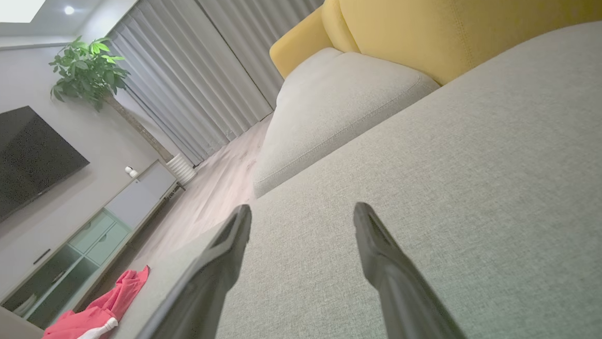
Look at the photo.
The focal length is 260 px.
The TV stand at (71, 254) closer than the garment at (92, 321)?
no
is the point at (106, 149) nearer to camera compared to the point at (222, 20)
yes
Give me the direct distance from the garment at (92, 321) to the TV stand at (71, 254).
around 2.06 meters
